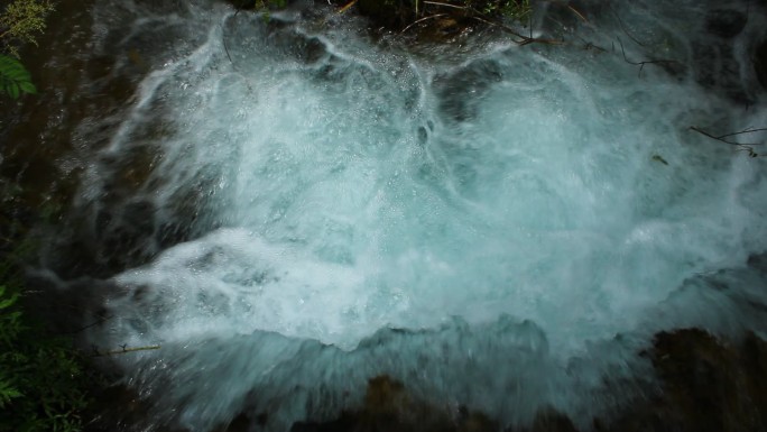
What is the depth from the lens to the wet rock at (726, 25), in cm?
372.1
